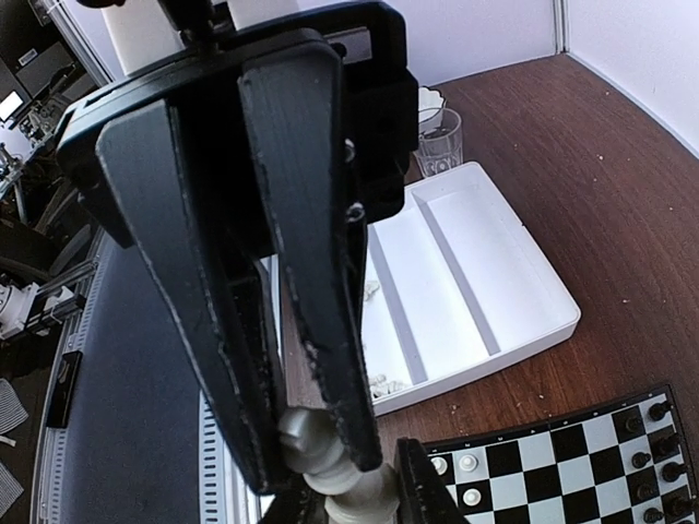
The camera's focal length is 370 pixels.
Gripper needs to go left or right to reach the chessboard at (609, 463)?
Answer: For the chessboard at (609, 463), it's right.
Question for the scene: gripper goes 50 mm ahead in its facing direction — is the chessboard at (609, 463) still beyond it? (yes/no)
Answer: Yes
